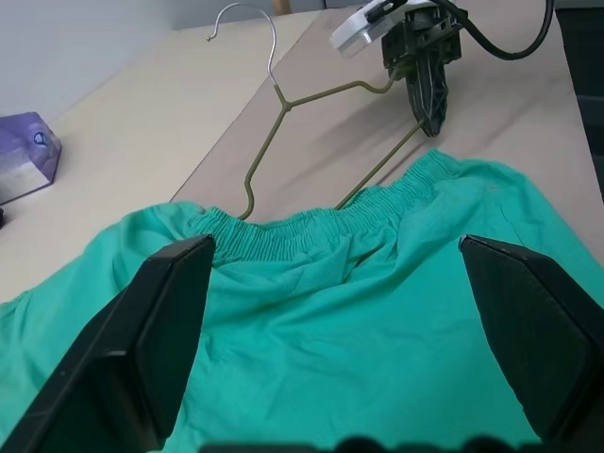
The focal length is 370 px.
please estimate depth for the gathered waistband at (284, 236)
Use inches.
Maybe 11.1 in.

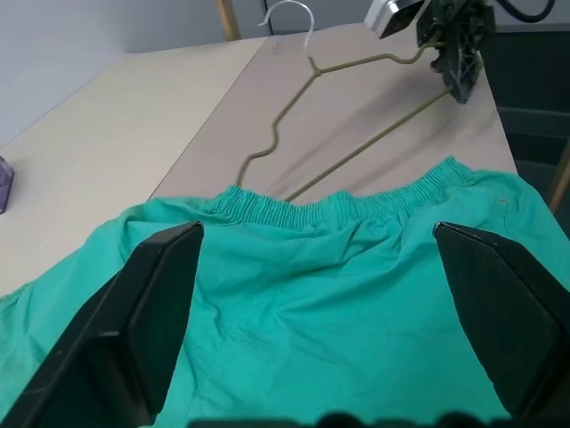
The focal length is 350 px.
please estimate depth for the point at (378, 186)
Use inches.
Maybe 13.2 in.

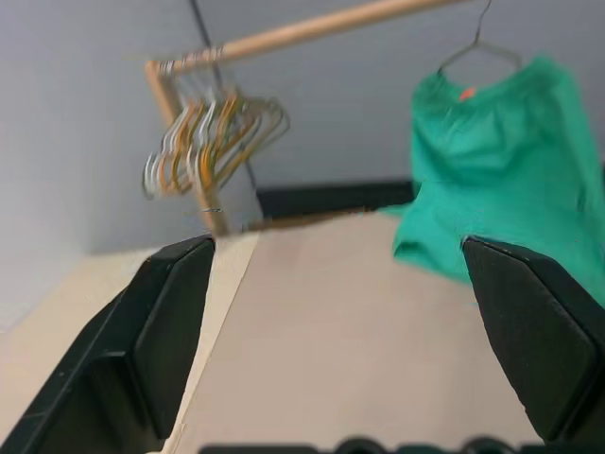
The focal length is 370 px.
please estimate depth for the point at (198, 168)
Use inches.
Maybe 21.2 in.

